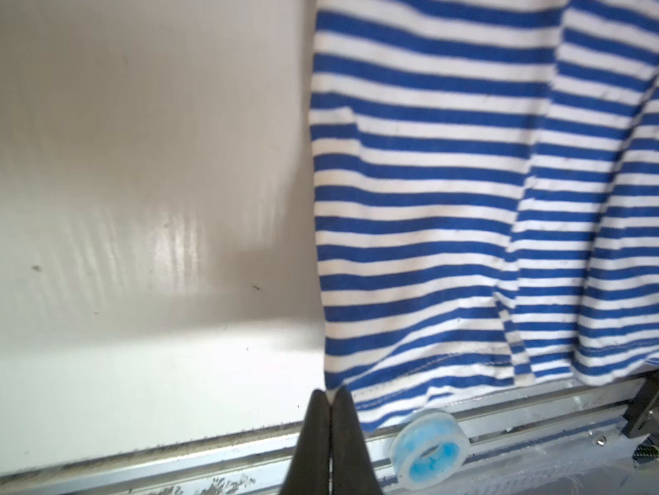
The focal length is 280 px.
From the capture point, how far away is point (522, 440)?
21.6cm

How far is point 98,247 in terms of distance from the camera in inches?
3.74

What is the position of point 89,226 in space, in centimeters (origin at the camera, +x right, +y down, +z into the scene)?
(-7.9, -0.6, 9.2)

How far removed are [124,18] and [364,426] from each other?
16.3cm

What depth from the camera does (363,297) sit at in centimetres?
11.2

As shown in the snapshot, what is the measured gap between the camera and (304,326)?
0.423ft

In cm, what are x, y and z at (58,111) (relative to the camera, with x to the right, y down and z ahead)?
(-7.8, -3.6, 8.0)

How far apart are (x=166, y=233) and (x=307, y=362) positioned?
84 mm

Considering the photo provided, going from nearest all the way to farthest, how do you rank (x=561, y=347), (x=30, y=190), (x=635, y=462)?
(x=30, y=190), (x=561, y=347), (x=635, y=462)

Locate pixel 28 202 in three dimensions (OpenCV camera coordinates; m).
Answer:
(-0.092, -0.013, 0.086)

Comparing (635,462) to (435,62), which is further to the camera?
(635,462)

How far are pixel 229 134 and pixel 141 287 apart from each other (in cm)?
6.2

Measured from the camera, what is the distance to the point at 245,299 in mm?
116

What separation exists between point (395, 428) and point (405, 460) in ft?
0.05

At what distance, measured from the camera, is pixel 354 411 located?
0.08 metres

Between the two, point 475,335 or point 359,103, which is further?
point 475,335

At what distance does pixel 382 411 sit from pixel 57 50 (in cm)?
16.4

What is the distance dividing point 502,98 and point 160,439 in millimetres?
198

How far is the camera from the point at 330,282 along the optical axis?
10.8 centimetres

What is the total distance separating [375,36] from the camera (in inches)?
3.31

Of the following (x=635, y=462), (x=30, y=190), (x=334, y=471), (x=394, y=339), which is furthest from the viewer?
(x=635, y=462)

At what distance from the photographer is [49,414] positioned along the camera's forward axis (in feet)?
0.38

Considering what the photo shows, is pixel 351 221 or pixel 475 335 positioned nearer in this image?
pixel 351 221
